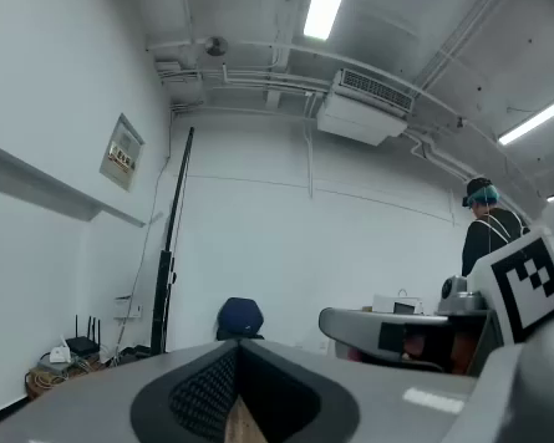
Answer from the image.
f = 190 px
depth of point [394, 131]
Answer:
Roughly 2.18m from the viewpoint.
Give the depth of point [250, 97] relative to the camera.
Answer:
The depth is 2.36m.
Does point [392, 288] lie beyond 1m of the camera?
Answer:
yes
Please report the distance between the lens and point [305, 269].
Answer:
2.06m.
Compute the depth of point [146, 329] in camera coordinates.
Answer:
Estimated at 1.55m.
